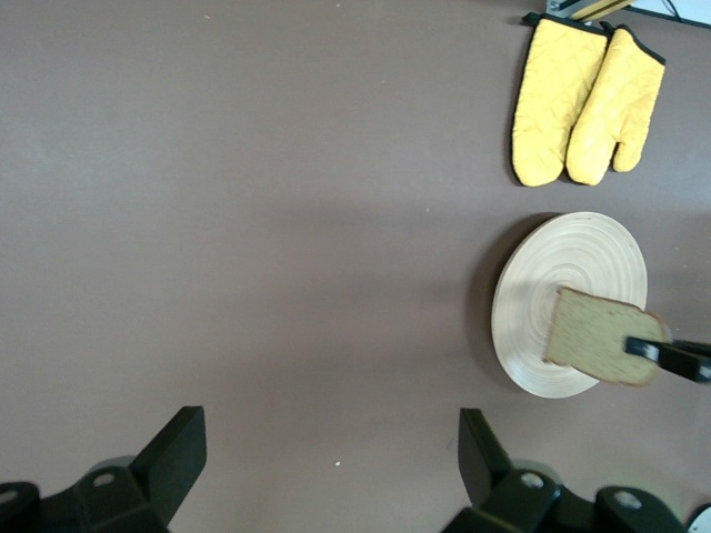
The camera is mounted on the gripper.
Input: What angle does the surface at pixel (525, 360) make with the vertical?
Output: approx. 71°
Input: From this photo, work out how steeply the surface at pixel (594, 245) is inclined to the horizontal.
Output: approx. 17°
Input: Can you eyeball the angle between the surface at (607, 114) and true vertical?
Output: approx. 83°
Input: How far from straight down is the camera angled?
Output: approx. 20°
